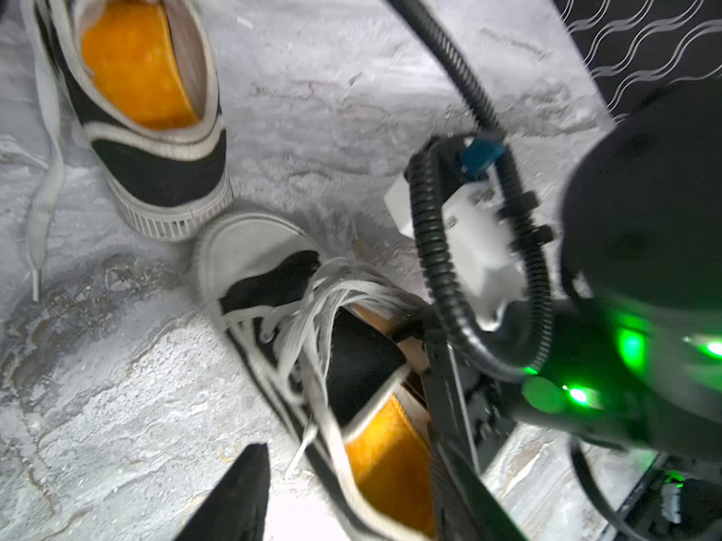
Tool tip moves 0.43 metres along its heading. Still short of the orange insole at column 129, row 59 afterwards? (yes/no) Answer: No.
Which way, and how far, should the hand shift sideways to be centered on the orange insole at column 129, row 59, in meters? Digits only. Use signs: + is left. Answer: +0.141
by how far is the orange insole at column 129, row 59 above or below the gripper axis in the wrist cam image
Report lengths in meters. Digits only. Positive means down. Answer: -0.110
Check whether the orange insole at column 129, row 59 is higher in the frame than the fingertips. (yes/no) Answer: Yes.
